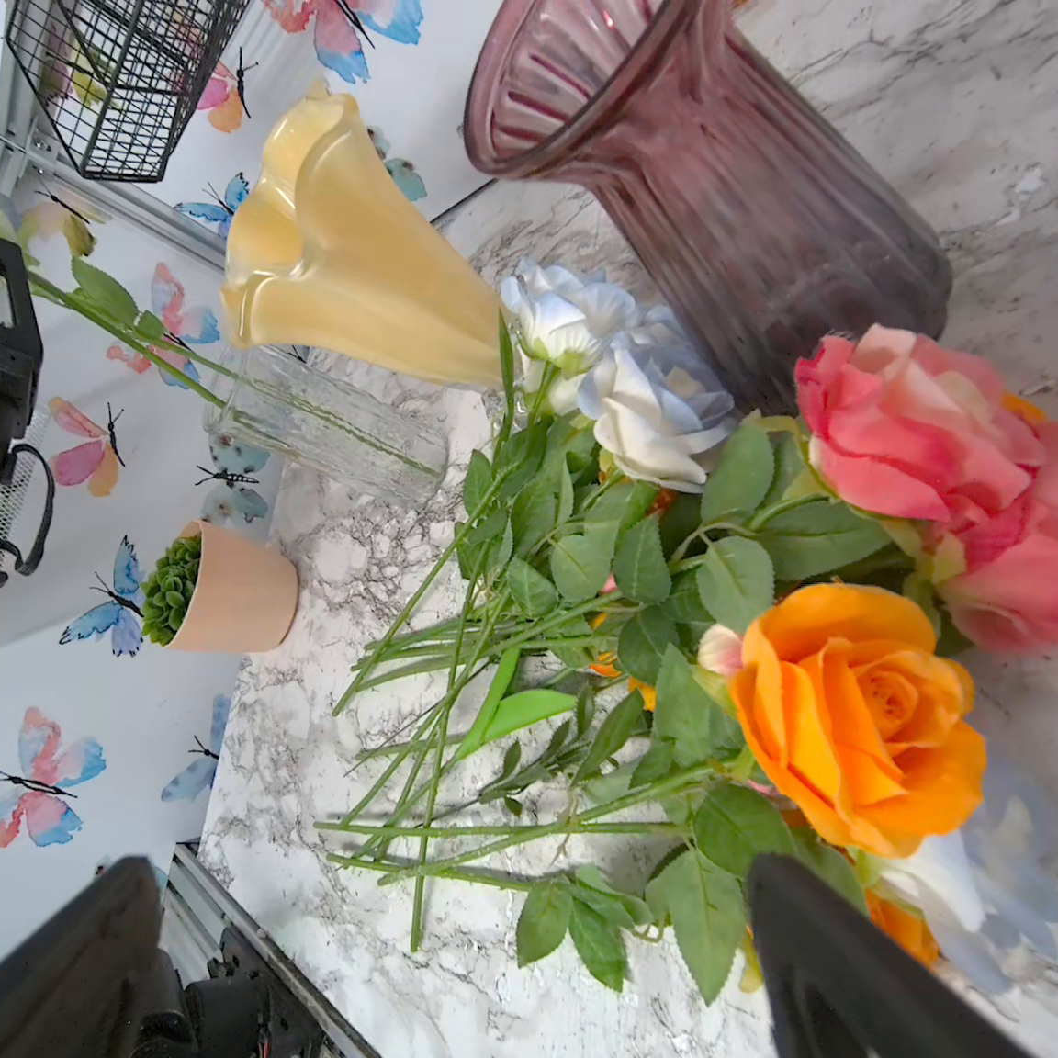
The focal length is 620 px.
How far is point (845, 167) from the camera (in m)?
0.225
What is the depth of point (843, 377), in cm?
21.6
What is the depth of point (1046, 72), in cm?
27.4
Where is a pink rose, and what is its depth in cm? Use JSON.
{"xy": [920, 445], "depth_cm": 19.9}
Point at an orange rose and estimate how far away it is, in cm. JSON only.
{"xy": [852, 705], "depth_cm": 18.4}
